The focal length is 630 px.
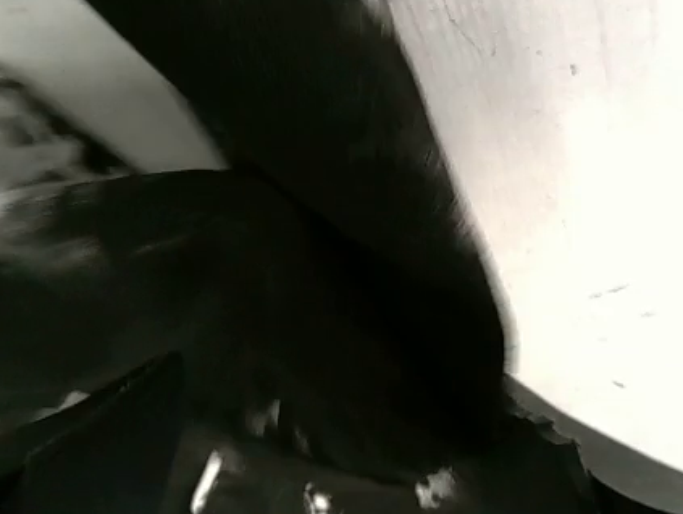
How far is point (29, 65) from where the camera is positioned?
169 mm

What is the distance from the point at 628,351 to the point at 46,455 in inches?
9.49

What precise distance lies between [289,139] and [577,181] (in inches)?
3.86

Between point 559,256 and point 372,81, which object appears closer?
point 372,81

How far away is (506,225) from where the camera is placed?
21.4cm

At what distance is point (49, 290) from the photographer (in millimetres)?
181

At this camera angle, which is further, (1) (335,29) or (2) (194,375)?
(2) (194,375)

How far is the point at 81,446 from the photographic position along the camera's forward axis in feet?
0.295

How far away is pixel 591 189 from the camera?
8.15 inches

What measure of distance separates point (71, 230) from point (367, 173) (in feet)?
0.273

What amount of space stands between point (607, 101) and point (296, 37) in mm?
96

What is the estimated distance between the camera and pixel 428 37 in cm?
17.2

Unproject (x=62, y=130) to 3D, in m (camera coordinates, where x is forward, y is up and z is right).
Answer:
(0.175, 0.034, -0.076)

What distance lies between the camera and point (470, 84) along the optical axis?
7.13 inches

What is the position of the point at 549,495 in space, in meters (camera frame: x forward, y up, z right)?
(0.088, -0.034, 0.030)

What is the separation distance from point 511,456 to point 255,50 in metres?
0.106

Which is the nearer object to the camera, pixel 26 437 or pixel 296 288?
pixel 26 437

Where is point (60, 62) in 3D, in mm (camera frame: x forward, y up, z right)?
(169, 51, -74)

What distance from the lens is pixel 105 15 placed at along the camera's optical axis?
158 millimetres

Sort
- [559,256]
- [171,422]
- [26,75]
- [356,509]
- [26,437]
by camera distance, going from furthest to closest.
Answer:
1. [356,509]
2. [559,256]
3. [26,75]
4. [171,422]
5. [26,437]

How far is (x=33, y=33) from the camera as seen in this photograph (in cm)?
16.4

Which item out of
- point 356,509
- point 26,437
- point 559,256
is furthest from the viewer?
point 356,509
